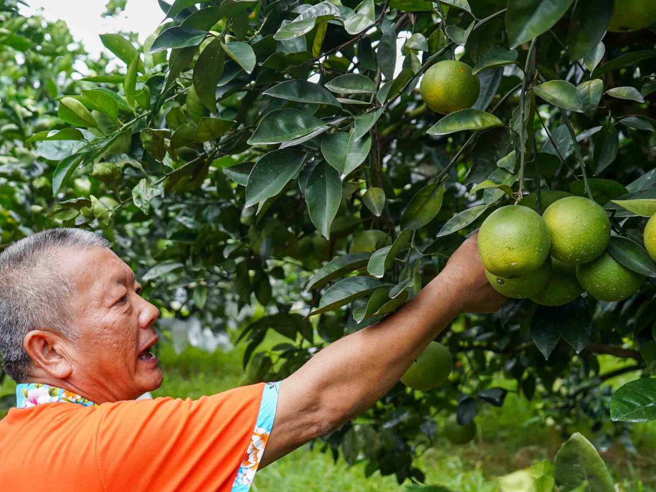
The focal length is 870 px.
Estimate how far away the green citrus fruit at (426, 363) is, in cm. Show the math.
Endpoints: (447, 347), (413, 389)
True size ~ 9.7 cm
Size in the image = sqrt((447 - 413)**2 + (389 - 347)**2) = 54 px
Depth = focal length * true size / size in the image = 870 * 9.7 / 54 = 156.3 cm
